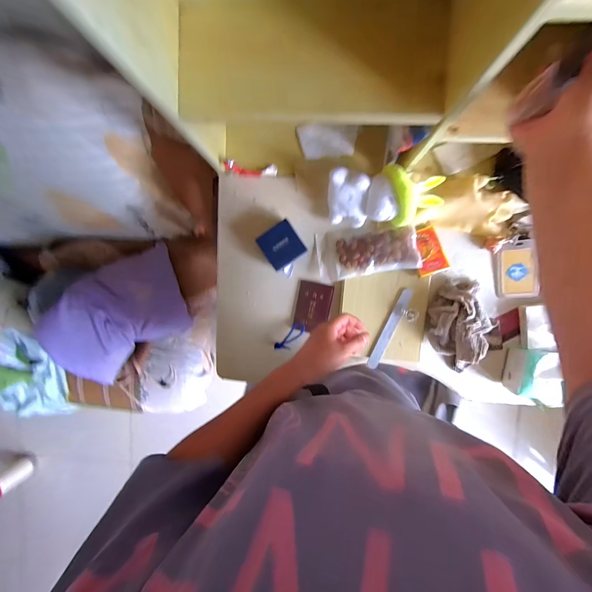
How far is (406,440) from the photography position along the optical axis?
27.7 centimetres

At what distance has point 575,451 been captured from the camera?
0.225m

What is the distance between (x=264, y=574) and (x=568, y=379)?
29.8 centimetres

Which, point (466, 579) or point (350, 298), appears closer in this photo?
point (466, 579)

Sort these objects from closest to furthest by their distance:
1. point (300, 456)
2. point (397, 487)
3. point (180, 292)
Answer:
point (397, 487) < point (300, 456) < point (180, 292)

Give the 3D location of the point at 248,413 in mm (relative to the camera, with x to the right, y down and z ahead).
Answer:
(-59, 148, 364)

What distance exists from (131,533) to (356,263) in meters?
0.495

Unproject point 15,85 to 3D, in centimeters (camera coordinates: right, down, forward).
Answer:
(-49.7, -37.3, 51.4)

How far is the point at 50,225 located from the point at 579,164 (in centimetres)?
113.9

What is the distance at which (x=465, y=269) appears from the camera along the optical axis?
1.956 ft

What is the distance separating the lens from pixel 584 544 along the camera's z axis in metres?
0.169

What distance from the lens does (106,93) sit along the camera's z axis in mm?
621

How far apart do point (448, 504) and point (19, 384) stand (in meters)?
1.421

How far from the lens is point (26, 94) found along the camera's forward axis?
1.741ft

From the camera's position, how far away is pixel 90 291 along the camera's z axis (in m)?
0.826

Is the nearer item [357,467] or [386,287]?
[357,467]

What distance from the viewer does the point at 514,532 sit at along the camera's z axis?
0.171 metres

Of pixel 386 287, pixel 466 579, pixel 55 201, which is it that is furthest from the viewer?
pixel 55 201

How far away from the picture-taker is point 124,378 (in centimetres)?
105.2

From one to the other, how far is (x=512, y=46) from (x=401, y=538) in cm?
39.3

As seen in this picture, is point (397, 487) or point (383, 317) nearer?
point (397, 487)

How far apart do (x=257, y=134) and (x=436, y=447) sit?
2.054ft

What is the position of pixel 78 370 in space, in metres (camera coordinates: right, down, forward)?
(-0.697, 0.237, 0.930)
